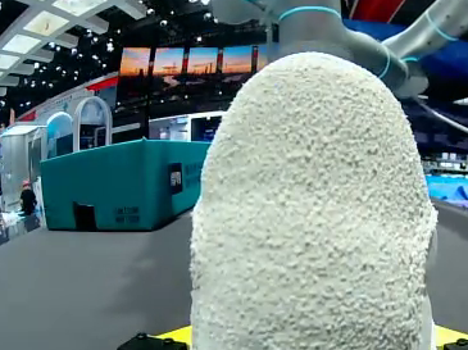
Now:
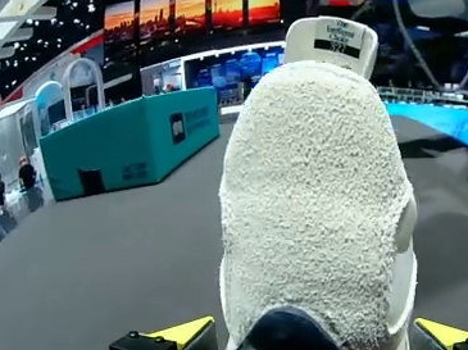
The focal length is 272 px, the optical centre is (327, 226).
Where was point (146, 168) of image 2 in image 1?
[139, 213]
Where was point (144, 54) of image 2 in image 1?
[154, 105]
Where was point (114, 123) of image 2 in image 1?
[113, 160]
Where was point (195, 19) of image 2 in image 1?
[206, 77]
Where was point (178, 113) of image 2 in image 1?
[178, 163]
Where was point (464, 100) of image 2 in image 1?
[461, 169]
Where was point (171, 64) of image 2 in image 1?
[178, 120]
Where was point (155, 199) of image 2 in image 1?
[144, 245]
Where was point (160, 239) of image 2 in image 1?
[142, 283]
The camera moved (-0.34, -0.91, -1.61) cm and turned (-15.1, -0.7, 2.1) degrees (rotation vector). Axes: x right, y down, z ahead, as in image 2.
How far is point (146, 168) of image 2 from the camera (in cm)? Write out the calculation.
In image 1: (139, 213)
Lens distortion: too large to triangulate
Depth by eye: about 35.1 cm
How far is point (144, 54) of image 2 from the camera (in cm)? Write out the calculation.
In image 1: (154, 105)
Lens distortion: too large to triangulate
Depth by eye: about 345.1 cm
